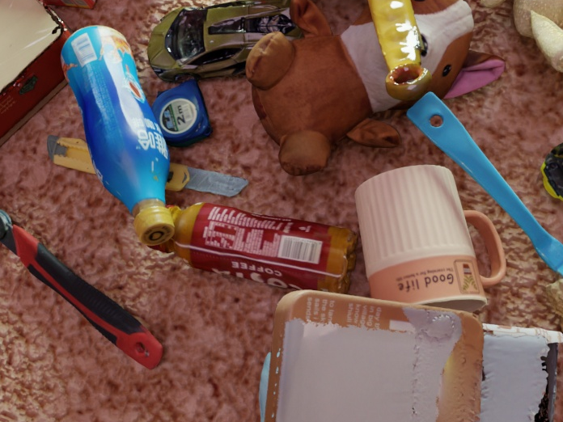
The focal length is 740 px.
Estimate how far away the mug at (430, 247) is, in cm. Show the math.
Edges: (360, 239), (500, 239)
Actual span parallel to the image plane ≈ 10.8 cm
Span in pixels = 500 − 360 = 140 px
Distance = focal length × actual span / span in pixels = 740 × 10.8 / 140 = 57.1 cm
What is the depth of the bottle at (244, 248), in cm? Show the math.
Edges: (173, 234), (354, 267)
Actual span parallel to the image plane ≈ 15.2 cm
Span in pixels = √((354 − 173)² + (267 − 234)²) = 184 px
Distance = focal length × actual span / span in pixels = 740 × 15.2 / 184 = 61.1 cm
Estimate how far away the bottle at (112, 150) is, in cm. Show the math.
Edges: (87, 26), (160, 246)
Actual span parallel to the image plane ≈ 19.8 cm
Span in pixels = √((160 − 87)² + (246 − 26)²) = 232 px
Distance = focal length × actual span / span in pixels = 740 × 19.8 / 232 = 63.2 cm
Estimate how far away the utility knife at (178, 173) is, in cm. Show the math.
Edges: (47, 146), (238, 193)
Actual span parallel to the image plane ≈ 18.0 cm
Span in pixels = √((238 − 47)² + (193 − 146)²) = 197 px
Distance = focal length × actual span / span in pixels = 740 × 18.0 / 197 = 67.6 cm
